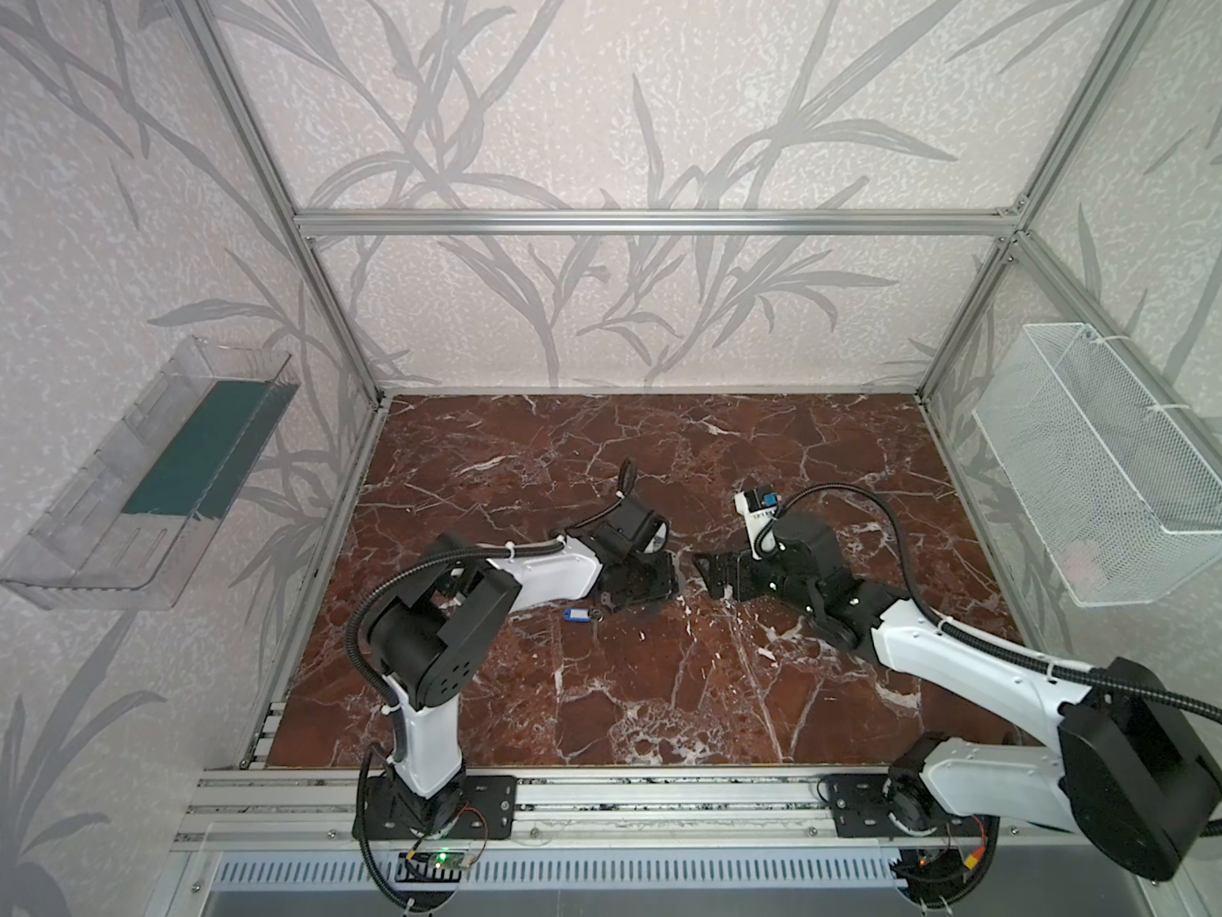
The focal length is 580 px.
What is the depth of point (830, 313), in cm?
115.4
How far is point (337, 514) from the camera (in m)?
1.101
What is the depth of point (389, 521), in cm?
104.4
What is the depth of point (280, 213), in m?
0.932
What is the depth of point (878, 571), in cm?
97.8
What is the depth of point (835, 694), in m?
0.848
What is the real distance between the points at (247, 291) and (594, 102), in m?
0.594
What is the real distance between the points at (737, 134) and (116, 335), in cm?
85.7
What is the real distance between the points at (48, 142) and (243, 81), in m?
0.324
